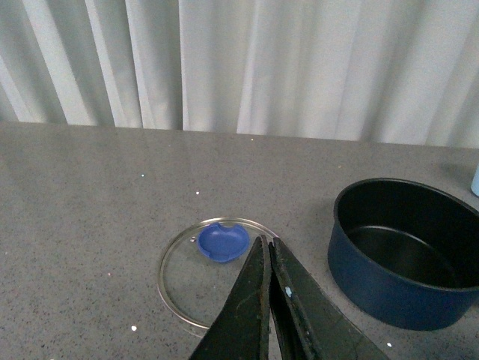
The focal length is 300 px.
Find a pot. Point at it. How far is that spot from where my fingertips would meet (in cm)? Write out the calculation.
Where the fingertips would meet: pixel (265, 247), depth: about 10.2 cm
Pot: pixel (403, 253), depth: about 39.3 cm
Ahead = object depth - fingertip depth = 39.3 - 10.2 = 29.1 cm
Right of the fingertips: about 20.8 cm
Down from the fingertips: about 6.9 cm
Total distance = sqrt(ahead^2 + right^2 + down^2) = sqrt(29.1^2 + 20.8^2 + 6.9^2) = 36.4 cm
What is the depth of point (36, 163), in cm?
59.7
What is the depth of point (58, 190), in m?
0.516
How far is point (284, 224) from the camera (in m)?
0.441
